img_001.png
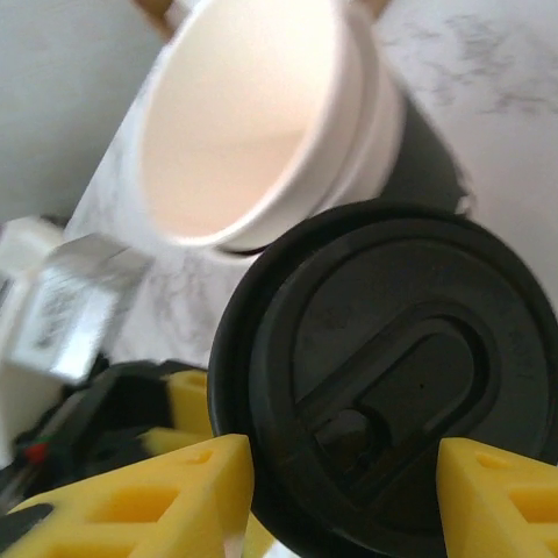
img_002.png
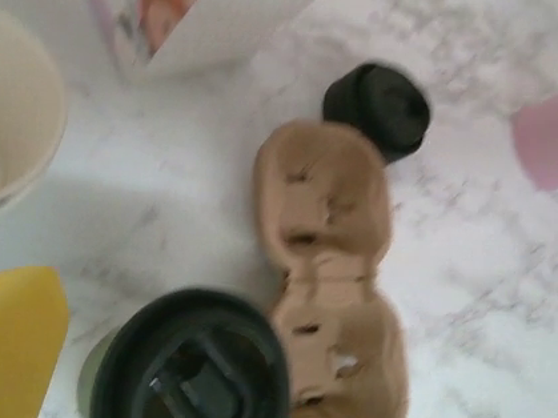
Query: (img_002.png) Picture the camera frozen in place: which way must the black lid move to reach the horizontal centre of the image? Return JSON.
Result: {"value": "right"}
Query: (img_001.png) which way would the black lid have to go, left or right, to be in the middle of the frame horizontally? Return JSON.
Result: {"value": "left"}
